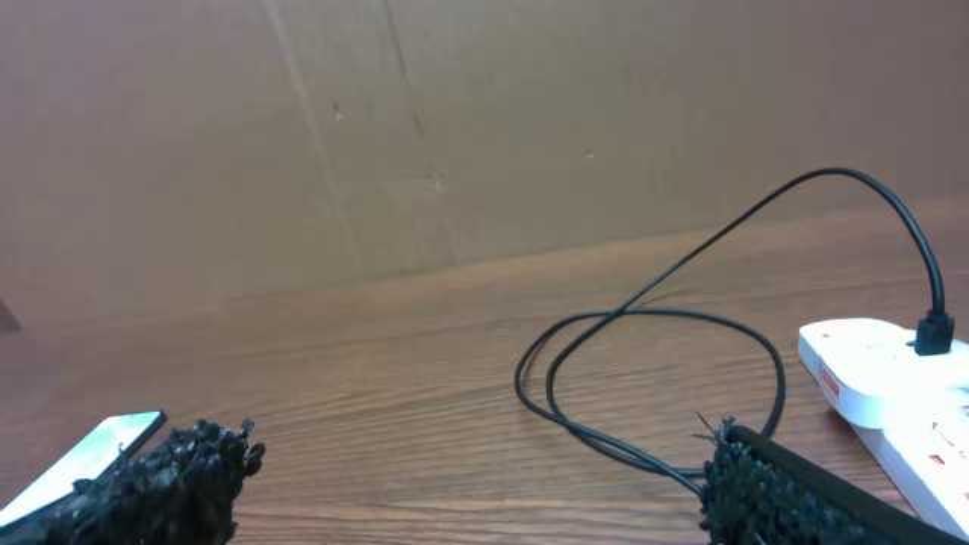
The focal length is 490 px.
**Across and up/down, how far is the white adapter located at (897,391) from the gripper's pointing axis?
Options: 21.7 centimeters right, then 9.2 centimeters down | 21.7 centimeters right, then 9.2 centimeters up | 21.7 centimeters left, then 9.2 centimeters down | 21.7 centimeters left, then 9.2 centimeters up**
21.7 centimeters right, then 9.2 centimeters down

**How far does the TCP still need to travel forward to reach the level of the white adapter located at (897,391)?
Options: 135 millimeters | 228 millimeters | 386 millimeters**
135 millimeters

